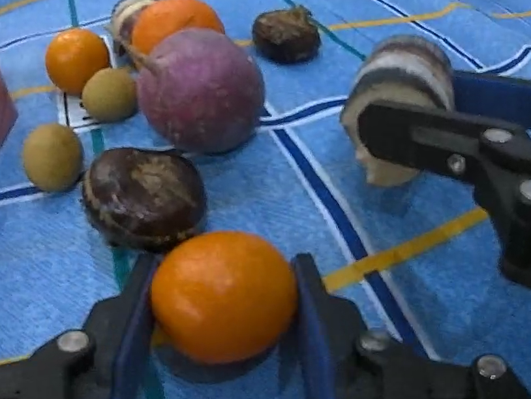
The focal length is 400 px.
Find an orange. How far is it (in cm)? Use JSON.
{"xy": [226, 288], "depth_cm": 9.1}
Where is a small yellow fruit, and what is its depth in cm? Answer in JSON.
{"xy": [52, 153], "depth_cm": 14.7}
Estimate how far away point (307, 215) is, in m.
0.138
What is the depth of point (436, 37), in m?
0.239
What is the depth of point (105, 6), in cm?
28.6
